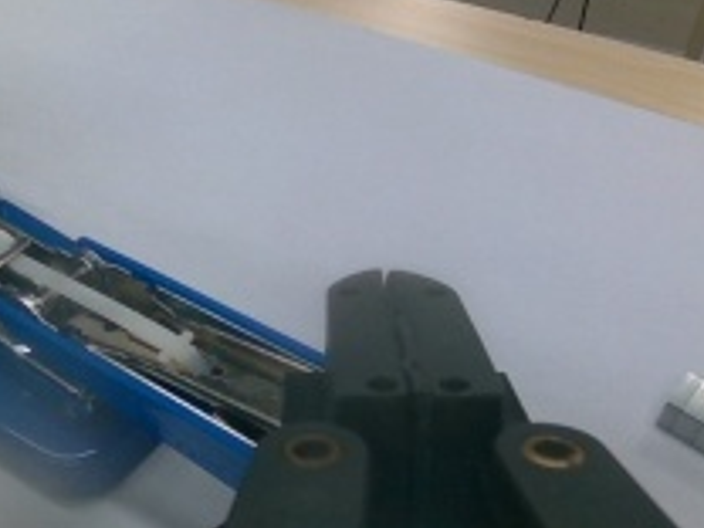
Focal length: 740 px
which farther pixel 8,18 or pixel 59,357: Pixel 8,18
spatial distance pixel 292,506 to pixel 654,526: 2.7 centimeters
pixel 431,451 camera depth: 7.5 centimeters
